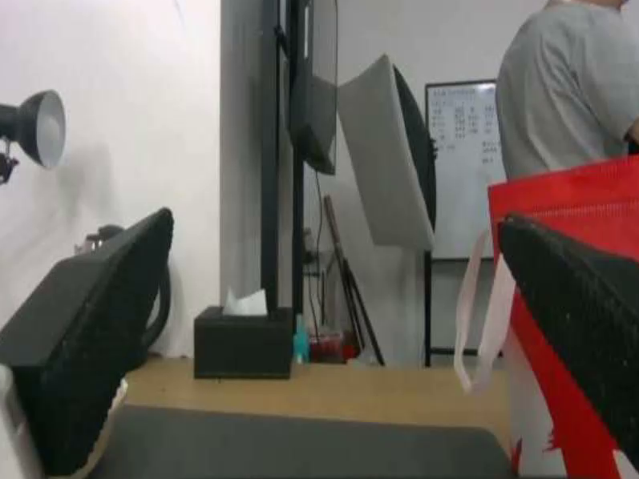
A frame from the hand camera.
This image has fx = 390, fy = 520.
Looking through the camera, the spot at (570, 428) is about 33 centimeters away.
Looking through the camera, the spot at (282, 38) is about 105 centimeters away.
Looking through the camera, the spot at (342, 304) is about 317 centimeters away.
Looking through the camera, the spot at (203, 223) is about 92 centimeters away.
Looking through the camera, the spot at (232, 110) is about 98 centimeters away.
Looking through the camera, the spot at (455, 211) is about 276 centimeters away.
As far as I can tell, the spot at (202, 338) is 80 centimeters from the camera.
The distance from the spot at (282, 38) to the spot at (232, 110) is 21 centimeters.
